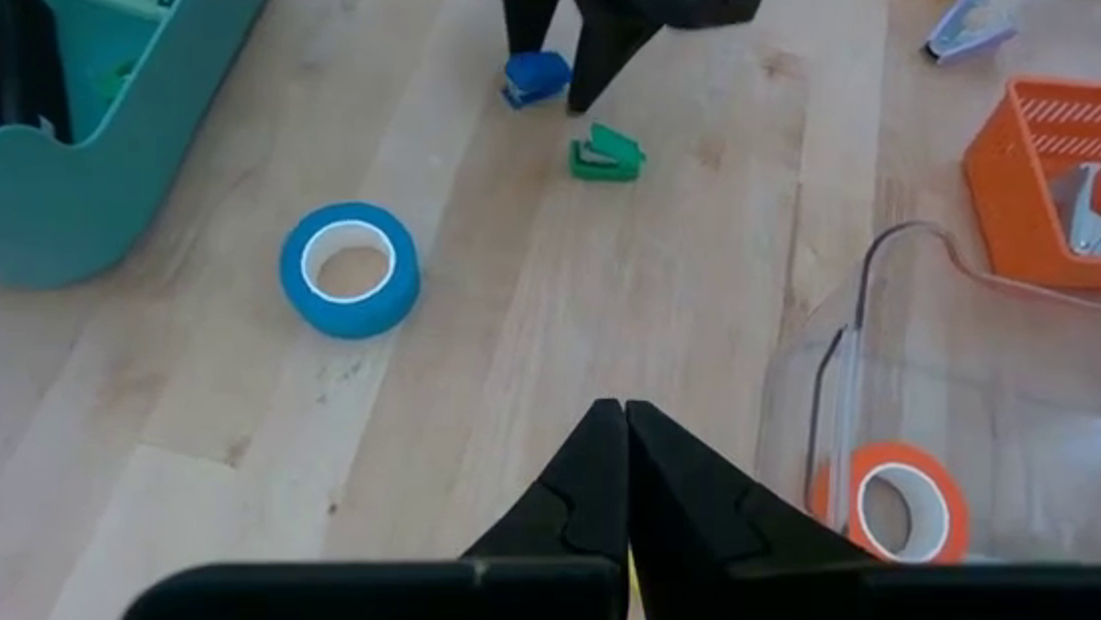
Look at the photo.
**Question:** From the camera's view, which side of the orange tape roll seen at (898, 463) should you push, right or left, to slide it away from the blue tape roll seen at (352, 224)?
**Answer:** left

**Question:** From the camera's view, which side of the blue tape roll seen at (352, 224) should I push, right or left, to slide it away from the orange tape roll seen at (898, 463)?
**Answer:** right

